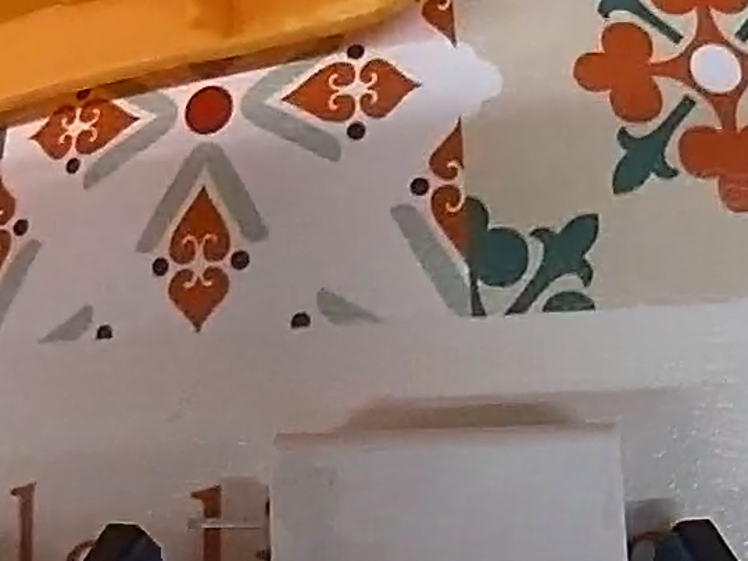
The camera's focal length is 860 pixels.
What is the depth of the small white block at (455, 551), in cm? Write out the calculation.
True size ≈ 4.5 cm
Opposite edges: (271, 557), (628, 546)
Size in the image = sqrt((628 - 271)^2 + (557 - 546)^2) = 357 px
Depth = focal length * true size / size in the image = 860 * 4.5 / 357 = 10.8 cm
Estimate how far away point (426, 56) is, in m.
0.15
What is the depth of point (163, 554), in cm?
13.2
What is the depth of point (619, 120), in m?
0.14
